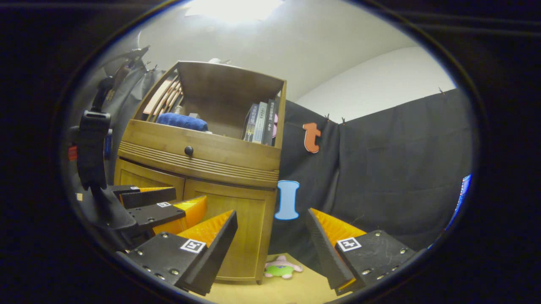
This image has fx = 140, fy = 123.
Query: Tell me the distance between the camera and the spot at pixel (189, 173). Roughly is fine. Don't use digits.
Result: twelve inches
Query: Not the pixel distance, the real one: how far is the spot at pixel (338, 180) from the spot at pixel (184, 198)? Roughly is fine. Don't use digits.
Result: forty-two inches
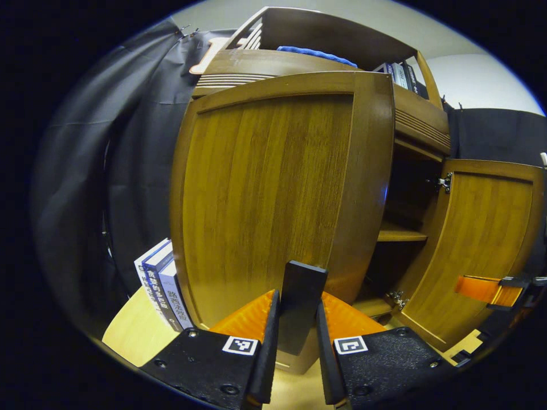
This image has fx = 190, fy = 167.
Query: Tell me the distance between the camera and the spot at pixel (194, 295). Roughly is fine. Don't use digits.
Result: eleven inches
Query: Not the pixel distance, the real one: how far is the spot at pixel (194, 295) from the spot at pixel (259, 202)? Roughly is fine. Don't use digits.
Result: ten inches
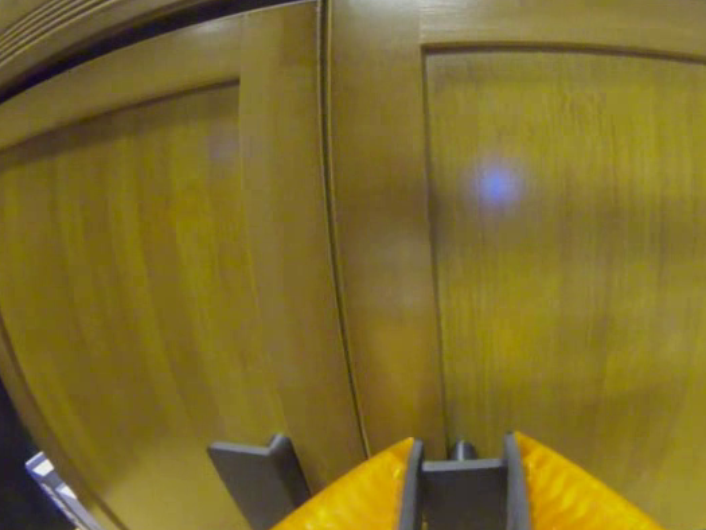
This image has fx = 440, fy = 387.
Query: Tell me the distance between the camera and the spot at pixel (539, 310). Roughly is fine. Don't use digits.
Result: five inches
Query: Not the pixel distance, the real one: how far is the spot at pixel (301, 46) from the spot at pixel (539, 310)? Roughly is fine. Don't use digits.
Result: five inches
